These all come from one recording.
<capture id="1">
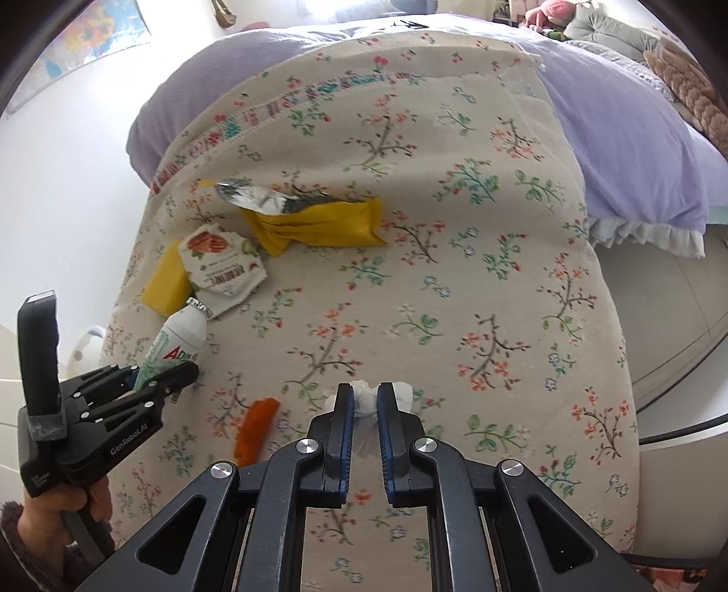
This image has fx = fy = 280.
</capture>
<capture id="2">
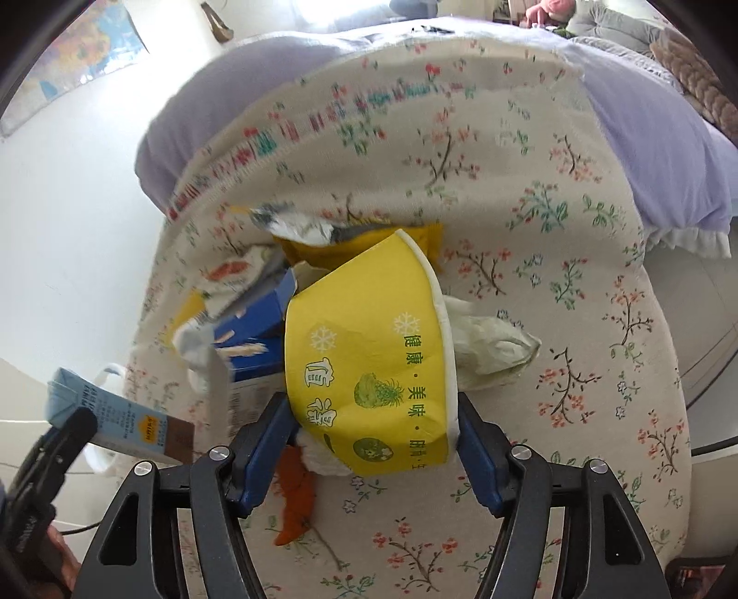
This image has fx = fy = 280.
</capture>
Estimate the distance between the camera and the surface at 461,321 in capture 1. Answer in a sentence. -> The surface at 461,321 in capture 1 has a depth from the camera of 19.6 centimeters.
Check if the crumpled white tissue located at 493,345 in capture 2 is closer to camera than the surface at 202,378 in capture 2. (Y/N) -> Y
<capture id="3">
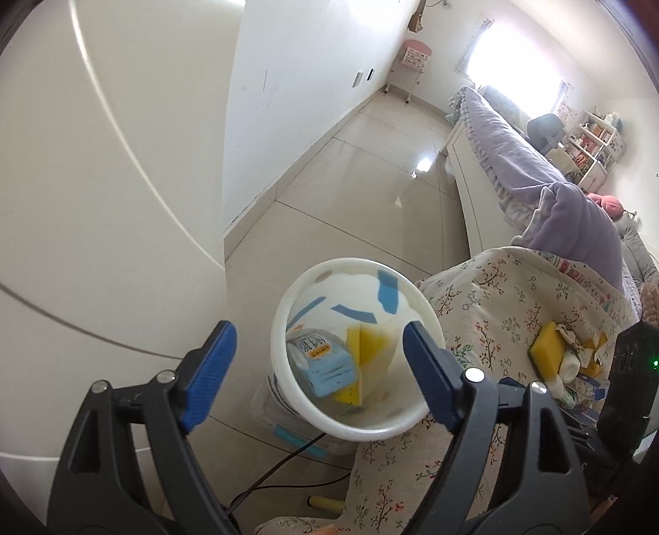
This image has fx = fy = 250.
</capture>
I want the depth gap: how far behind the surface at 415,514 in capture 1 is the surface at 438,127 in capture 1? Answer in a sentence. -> The depth of the surface at 438,127 in capture 1 exceeds that of the surface at 415,514 in capture 1 by 4.1 centimeters.
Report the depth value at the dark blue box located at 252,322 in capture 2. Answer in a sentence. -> The depth of the dark blue box located at 252,322 in capture 2 is 14.4 centimeters.
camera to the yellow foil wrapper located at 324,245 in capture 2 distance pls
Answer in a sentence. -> Judging by eye, the yellow foil wrapper located at 324,245 in capture 2 is 18.3 centimeters from the camera.
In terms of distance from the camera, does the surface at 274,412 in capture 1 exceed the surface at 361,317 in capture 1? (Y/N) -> N
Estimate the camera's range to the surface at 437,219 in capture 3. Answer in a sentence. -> The surface at 437,219 in capture 3 lies at roughly 96.2 centimeters from the camera.
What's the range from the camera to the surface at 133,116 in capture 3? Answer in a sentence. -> Judging by eye, the surface at 133,116 in capture 3 is 8.0 centimeters from the camera.
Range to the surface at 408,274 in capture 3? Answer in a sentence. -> The photo places the surface at 408,274 in capture 3 at a depth of 73.5 centimeters.
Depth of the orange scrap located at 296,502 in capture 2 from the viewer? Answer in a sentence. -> The orange scrap located at 296,502 in capture 2 appears at a camera distance of 15.0 centimeters.
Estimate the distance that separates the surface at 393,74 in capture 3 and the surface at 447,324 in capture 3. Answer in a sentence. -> The distance of the surface at 393,74 in capture 3 from the surface at 447,324 in capture 3 is about 293.8 centimeters.
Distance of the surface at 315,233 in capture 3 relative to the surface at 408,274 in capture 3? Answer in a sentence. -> As the crow flies, the surface at 408,274 in capture 3 to the surface at 315,233 in capture 3 is 30.4 centimeters.
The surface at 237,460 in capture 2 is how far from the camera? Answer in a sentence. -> Relative to the camera, the surface at 237,460 in capture 2 sits at a depth of 7.0 centimeters.
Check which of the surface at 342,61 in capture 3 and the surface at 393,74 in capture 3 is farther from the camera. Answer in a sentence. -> Comparing how far the surface at 342,61 in capture 3 and the surface at 393,74 in capture 3 are from the camera, the farther is the surface at 393,74 in capture 3.
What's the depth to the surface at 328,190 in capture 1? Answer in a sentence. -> The surface at 328,190 in capture 1 is at a depth of 19.7 centimeters.
